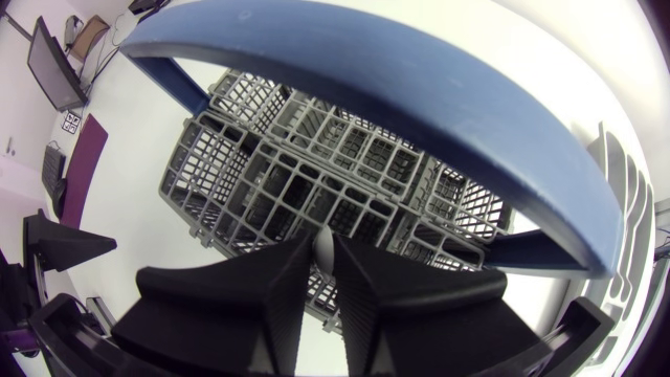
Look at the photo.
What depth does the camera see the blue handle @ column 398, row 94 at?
1.1 inches.
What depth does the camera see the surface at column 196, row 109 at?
5.8 inches.
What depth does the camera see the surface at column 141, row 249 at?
10.7 inches.
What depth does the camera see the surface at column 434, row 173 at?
5.0 inches.
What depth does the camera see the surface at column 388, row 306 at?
1.5 inches.
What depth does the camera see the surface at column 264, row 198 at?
5.4 inches.
